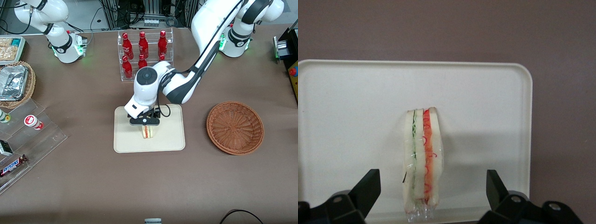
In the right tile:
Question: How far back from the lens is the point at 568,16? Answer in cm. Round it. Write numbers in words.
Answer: thirty-one centimetres

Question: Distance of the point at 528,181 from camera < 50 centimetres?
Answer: yes

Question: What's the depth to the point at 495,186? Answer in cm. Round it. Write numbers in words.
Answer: twelve centimetres

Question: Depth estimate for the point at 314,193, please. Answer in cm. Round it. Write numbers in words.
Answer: twenty-eight centimetres

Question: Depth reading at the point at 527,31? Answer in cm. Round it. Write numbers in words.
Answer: thirty centimetres

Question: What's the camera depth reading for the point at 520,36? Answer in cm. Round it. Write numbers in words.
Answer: thirty centimetres

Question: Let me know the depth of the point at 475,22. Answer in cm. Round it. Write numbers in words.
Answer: twenty-nine centimetres

